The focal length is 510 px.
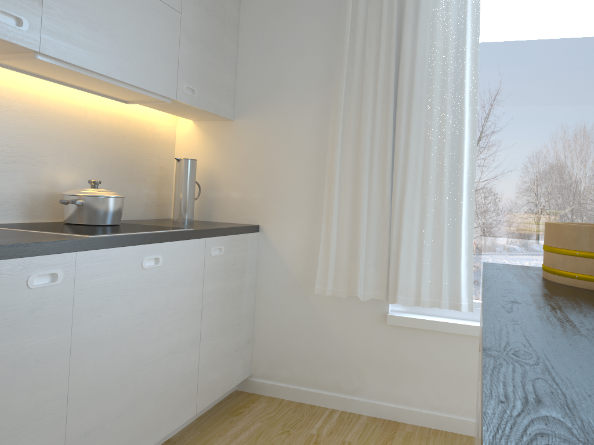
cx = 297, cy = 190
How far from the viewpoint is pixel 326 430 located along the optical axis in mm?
2475

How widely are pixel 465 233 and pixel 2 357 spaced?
1972 millimetres

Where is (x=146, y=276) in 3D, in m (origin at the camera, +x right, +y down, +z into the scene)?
(-0.57, 0.33, 1.96)

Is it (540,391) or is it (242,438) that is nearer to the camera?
(540,391)

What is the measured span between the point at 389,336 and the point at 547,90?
1.47 m

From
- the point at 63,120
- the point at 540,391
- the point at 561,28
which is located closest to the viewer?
the point at 540,391

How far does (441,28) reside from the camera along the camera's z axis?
2544 mm

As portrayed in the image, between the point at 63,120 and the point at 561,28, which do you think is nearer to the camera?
the point at 63,120

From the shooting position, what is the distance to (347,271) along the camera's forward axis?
266cm

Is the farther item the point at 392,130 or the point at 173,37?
the point at 392,130

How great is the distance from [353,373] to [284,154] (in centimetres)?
124

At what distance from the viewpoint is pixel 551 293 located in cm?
102

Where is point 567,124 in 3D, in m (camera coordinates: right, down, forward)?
(1.31, -0.32, 2.49)

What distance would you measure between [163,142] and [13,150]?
1.04 m

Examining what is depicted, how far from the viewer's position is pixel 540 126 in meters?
2.53

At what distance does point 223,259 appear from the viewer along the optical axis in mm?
2533

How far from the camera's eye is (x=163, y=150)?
9.94 ft

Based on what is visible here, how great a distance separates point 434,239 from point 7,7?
6.48ft

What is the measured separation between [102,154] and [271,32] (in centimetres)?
116

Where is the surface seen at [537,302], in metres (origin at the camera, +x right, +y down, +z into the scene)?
(0.43, 0.20, 0.92)

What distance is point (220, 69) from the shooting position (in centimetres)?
283

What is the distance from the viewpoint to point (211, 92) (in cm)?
275

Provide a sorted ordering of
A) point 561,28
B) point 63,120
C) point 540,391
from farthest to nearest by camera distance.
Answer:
1. point 561,28
2. point 63,120
3. point 540,391
